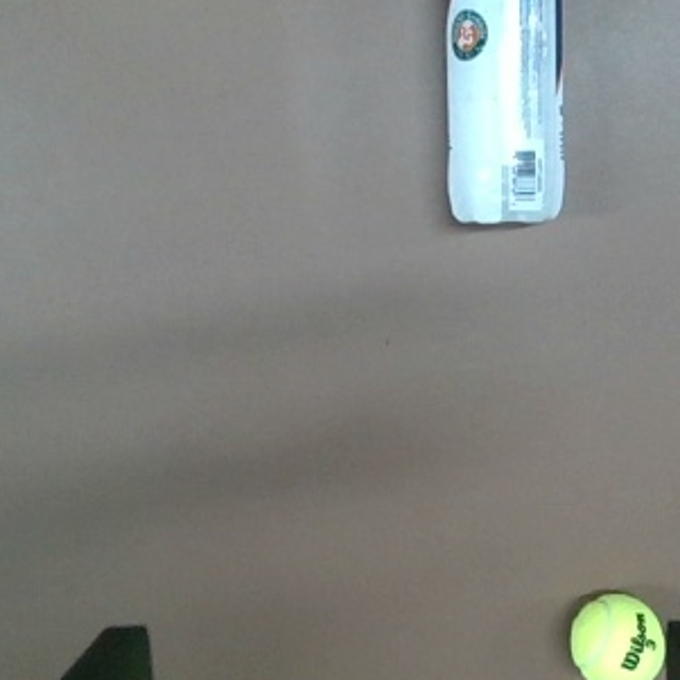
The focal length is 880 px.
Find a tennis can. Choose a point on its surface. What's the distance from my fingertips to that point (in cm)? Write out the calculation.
Where the fingertips would meet: at (411, 635), depth ≈ 16.4 cm
Tennis can: at (504, 44), depth ≈ 52.5 cm
Ahead = object depth - fingertip depth = 52.5 - 16.4 = 36.1 cm
Right of the fingertips ≈ 3.3 cm
Down from the fingertips ≈ -22.4 cm
Total distance = √(ahead² + right² + down²) = √(36.1² + 3.3² + (-22.4)²) = 42.6 cm
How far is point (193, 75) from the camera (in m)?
0.599
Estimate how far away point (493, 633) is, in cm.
67.4
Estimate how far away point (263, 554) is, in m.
0.662
